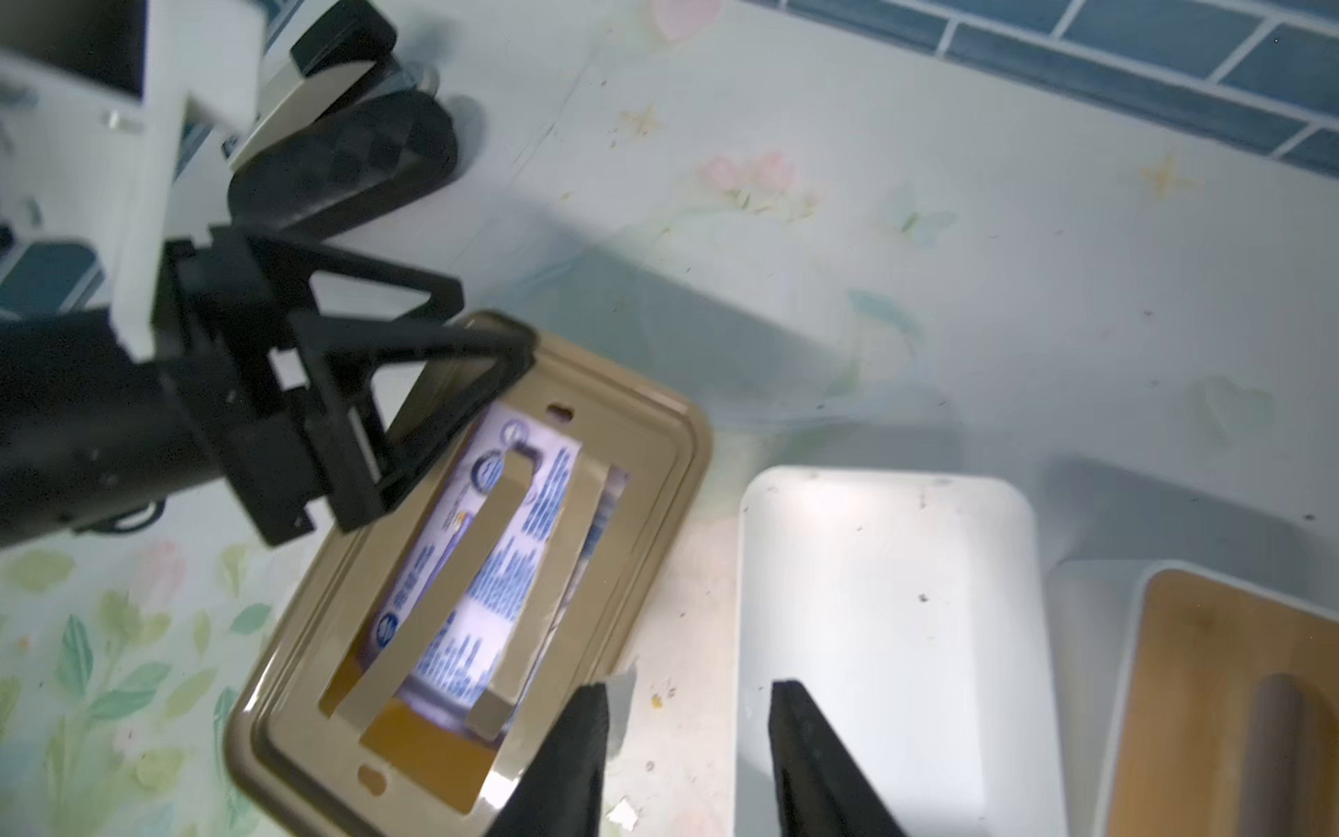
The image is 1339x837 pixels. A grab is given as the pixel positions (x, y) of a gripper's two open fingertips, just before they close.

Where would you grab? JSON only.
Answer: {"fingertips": [[815, 454], [826, 499]]}

